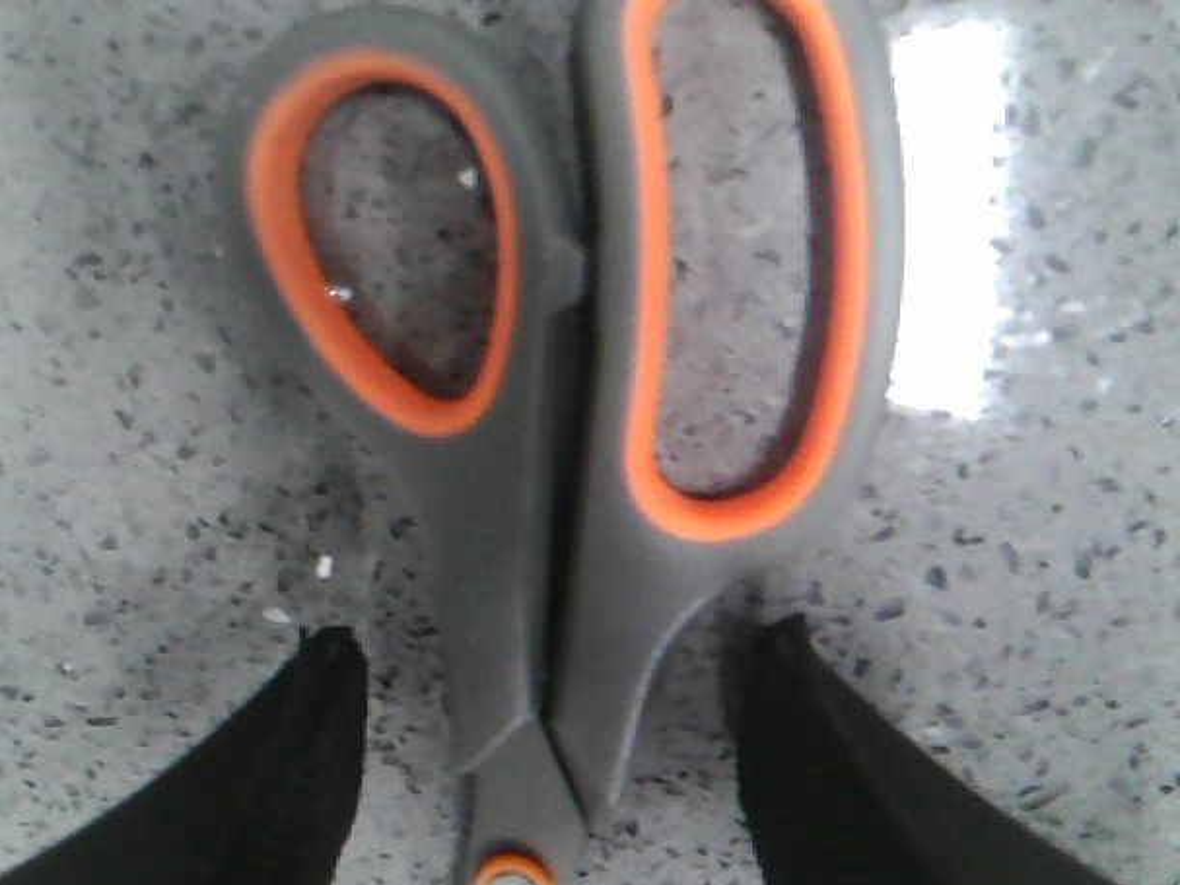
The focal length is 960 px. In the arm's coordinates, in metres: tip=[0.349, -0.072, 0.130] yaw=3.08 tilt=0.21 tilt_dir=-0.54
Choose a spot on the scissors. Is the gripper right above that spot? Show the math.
Scissors: at (568, 549)
Spot straight below the gripper: (559, 689)
Offset right in the image ≈ 0.000 m
Offset up in the image ≈ 0.018 m
Image right, in the arm's axes = (cos(yaw), sin(yaw)) = (cos(3.08), sin(3.08)) = (-0.998, 0.062)
Image up, in the arm's axes = (-sin(yaw), cos(yaw)) = (-0.062, -0.998)
Move = offset right × image right + offset up × image up = 0.000 × (-0.998, 0.062) + 0.018 × (-0.062, -0.998) = (-0.001, -0.018) m
Target = tip + move = (0.349, -0.072) + (-0.001, -0.018) = (0.348, -0.090) m
Length of the move = √((-0.001)² + (-0.018)²) = 0.018 m
Lined up (within 0.02 m)? 0.018 < 0.02, so yes
